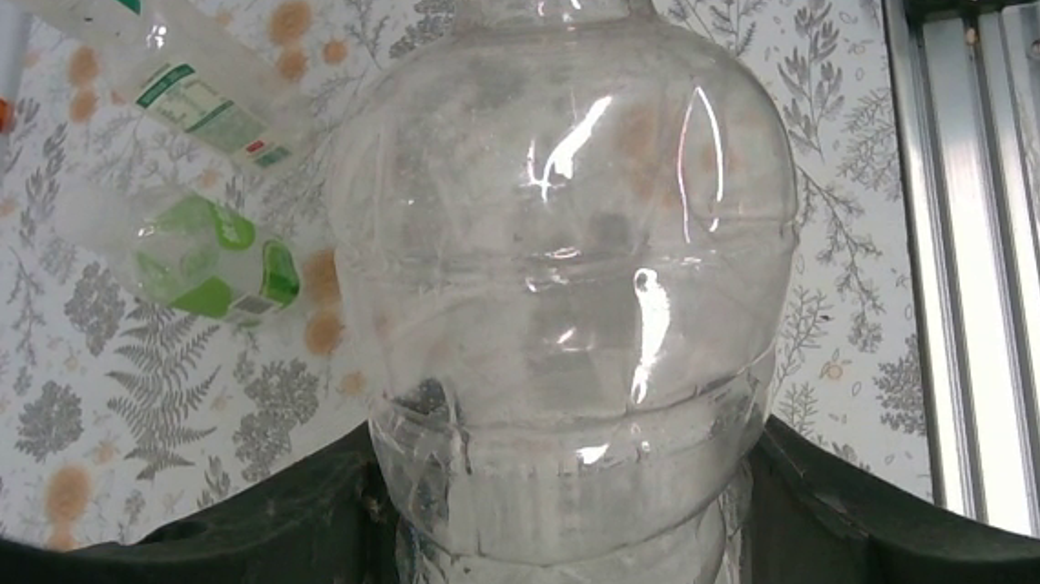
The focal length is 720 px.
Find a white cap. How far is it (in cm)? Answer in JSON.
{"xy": [95, 216], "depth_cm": 35.4}
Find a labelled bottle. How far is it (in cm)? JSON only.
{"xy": [188, 254], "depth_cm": 39.2}
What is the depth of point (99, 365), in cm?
53.1
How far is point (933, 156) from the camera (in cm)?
40.6
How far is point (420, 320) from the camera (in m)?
0.09
